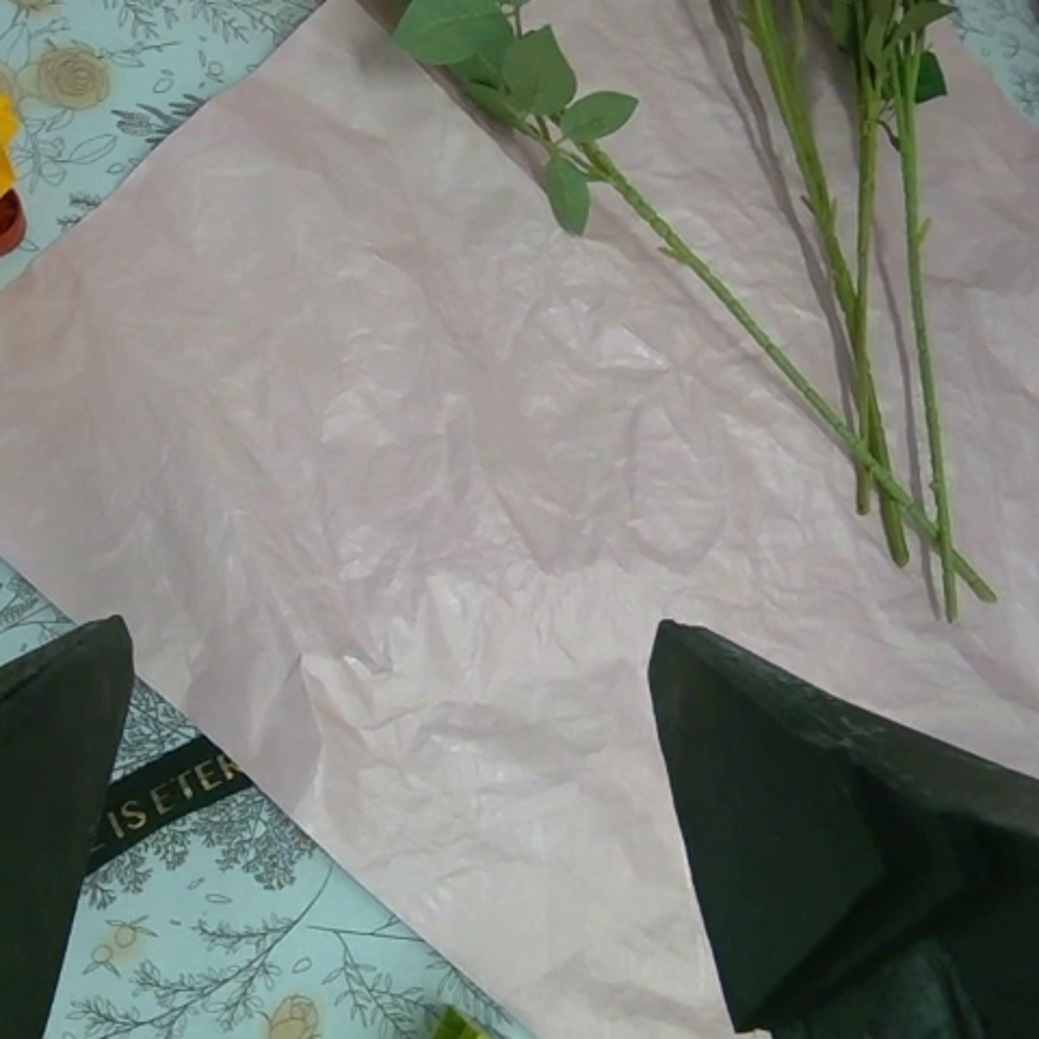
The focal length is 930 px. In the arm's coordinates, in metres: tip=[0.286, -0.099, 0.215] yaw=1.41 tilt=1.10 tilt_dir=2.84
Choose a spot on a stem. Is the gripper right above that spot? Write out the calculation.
Stem: pixel (682, 254)
Going straight down, the gripper lands at: (244, 690)
Gap right in the image ≈ 0.177 m
Gap up in the image ≈ 0.187 m
Image right, in the arm's axes = (cos(yaw), sin(yaw)) = (cos(1.41), sin(1.41)) = (0.160, 0.987)
Image up, in the arm's axes = (-sin(yaw), cos(yaw)) = (-0.987, 0.160)
Move = gap right × image right + gap up × image up = 0.177 × (0.160, 0.987) + 0.187 × (-0.987, 0.160) = (-0.156, 0.205) m
Target = tip + move = (0.286, -0.099) + (-0.156, 0.205) = (0.130, 0.106) m
Length of the move = √((-0.156)² + 0.205²) = 0.258 m
Lined up (within 0.02 m)? 0.258 ≥ 0.02, so no
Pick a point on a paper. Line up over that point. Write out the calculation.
Paper: pixel (356, 427)
Going straight down, the gripper lands at: (244, 690)
Gap right in the image ≈ 0.039 m
Gap up in the image ≈ 0.102 m
Image right, in the arm's axes = (cos(yaw), sin(yaw)) = (cos(1.41), sin(1.41)) = (0.160, 0.987)
Image up, in the arm's axes = (-sin(yaw), cos(yaw)) = (-0.987, 0.160)
Move = gap right × image right + gap up × image up = 0.039 × (0.160, 0.987) + 0.102 × (-0.987, 0.160) = (-0.094, 0.055) m
Target = tip + move = (0.286, -0.099) + (-0.094, 0.055) = (0.192, -0.044) m
Length of the move = √((-0.094)² + 0.055²) = 0.109 m
Already lined up (within 0.02 m)? 0.109 ≥ 0.02, so no
